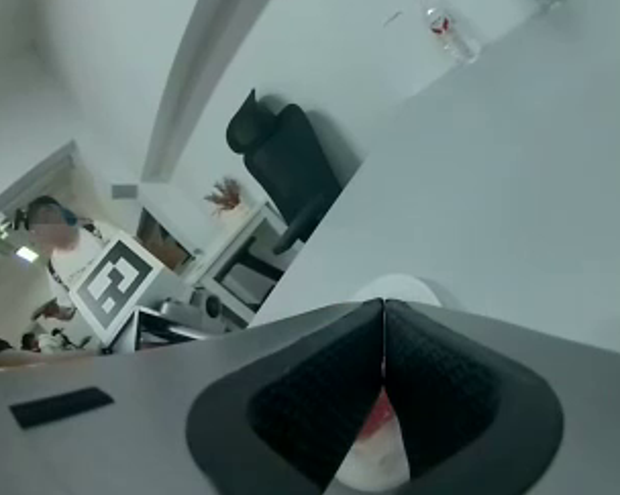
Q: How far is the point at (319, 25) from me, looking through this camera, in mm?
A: 803 millimeters.
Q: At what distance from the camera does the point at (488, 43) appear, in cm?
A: 58.4 centimeters.
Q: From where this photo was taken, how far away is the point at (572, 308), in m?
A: 0.133 meters.
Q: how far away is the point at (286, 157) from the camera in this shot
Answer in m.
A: 1.211 meters.
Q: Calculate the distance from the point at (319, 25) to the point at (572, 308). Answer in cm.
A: 99.7 centimeters.
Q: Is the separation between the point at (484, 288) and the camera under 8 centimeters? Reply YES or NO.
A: NO.
